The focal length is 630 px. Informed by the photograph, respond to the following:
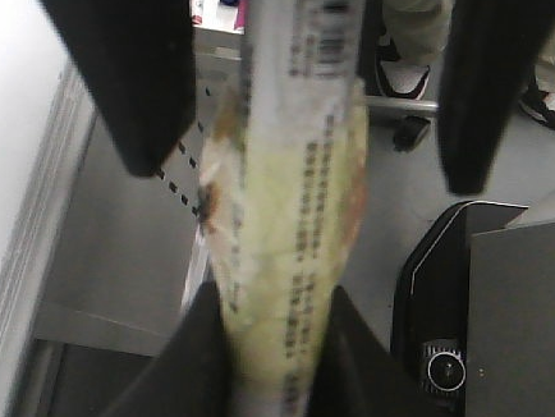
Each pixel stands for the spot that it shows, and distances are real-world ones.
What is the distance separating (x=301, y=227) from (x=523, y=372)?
2.227 ft

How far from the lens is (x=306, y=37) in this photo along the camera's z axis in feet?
0.221

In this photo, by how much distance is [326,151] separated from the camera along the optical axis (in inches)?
2.94

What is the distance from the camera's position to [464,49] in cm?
8.2

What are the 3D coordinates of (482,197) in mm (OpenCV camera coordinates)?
(348, -19, 1078)

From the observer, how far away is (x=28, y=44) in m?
0.250

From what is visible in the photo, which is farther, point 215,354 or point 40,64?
point 40,64

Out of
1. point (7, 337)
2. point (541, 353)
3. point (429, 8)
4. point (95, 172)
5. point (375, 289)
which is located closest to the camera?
point (7, 337)

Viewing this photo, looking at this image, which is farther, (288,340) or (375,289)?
(375,289)

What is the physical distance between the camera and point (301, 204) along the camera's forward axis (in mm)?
77

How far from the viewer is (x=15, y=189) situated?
0.810 ft

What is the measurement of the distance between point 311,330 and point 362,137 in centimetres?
2.8

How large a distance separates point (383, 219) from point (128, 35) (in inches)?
40.04

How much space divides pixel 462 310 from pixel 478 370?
3.84 inches

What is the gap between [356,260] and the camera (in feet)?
3.458

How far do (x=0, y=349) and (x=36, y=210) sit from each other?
5.3cm

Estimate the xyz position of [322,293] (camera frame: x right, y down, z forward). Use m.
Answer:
(0.006, 0.012, 0.088)

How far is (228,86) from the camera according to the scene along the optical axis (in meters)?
0.078

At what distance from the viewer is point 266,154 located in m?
0.074

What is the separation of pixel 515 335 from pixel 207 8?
49.1cm

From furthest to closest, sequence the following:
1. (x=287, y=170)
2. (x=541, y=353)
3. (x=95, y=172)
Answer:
(x=541, y=353)
(x=95, y=172)
(x=287, y=170)

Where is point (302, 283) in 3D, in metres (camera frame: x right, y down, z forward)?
(0.003, 0.010, 0.084)

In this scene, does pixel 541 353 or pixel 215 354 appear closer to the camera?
pixel 215 354
